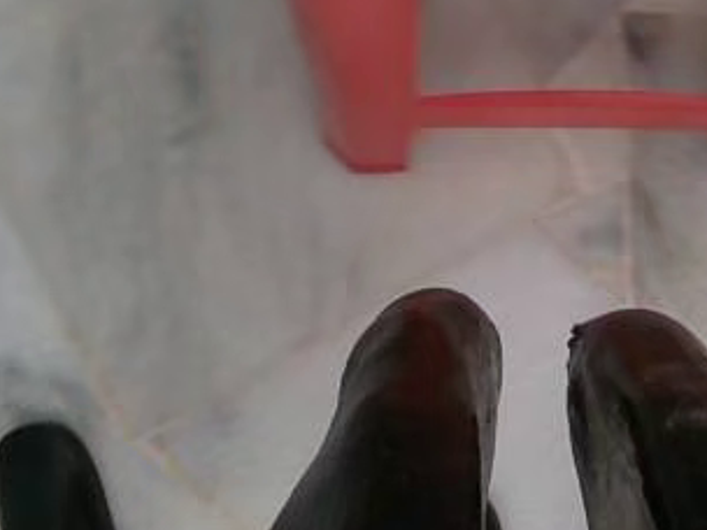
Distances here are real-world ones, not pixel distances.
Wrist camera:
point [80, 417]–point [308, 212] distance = 21 cm
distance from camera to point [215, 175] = 69 cm
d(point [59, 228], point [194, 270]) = 10 cm
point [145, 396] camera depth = 69 cm
